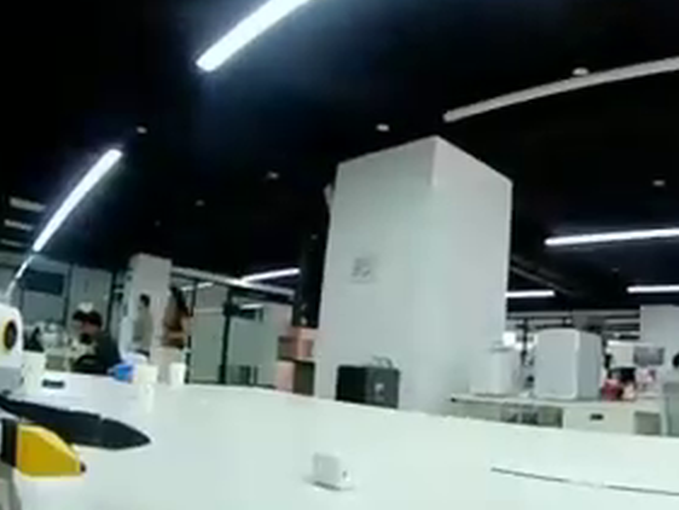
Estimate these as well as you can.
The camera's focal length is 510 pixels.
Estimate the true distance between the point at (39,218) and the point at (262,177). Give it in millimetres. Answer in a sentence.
The segment joining the point at (39,218) and the point at (262,177) has a length of 3728 mm.
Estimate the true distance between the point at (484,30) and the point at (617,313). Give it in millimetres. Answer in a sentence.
The segment joining the point at (484,30) and the point at (617,313) has a length of 3732 mm.
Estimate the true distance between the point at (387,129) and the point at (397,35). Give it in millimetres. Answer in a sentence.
The segment joining the point at (387,129) and the point at (397,35) has a length of 1076 mm.
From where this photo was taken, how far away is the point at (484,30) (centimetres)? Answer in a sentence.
The camera sees the point at (484,30) at a depth of 268.6 cm.
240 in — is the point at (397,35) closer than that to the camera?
yes
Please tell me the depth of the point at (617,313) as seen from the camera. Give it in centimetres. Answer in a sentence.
The estimated depth of the point at (617,313) from the camera is 495.5 cm.
